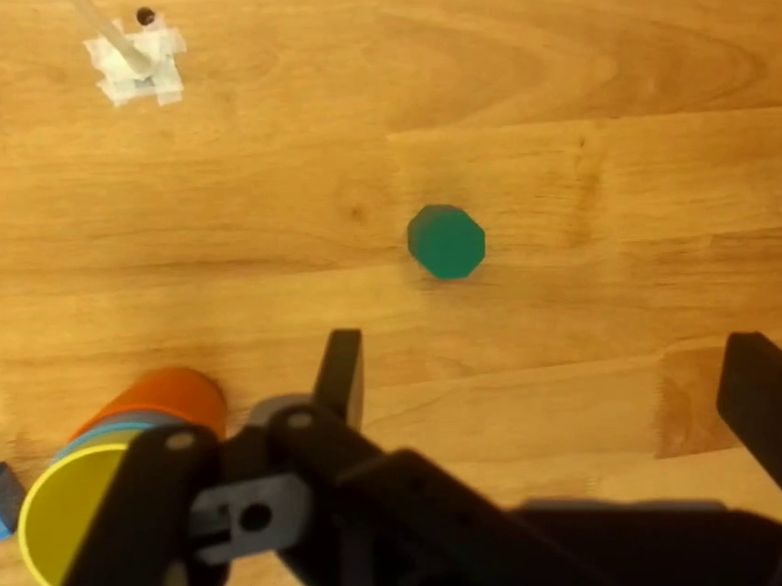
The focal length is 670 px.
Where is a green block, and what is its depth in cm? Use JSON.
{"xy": [448, 243], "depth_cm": 36.1}
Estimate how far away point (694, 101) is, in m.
0.407
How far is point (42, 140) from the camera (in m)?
0.354
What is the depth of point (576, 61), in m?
0.390
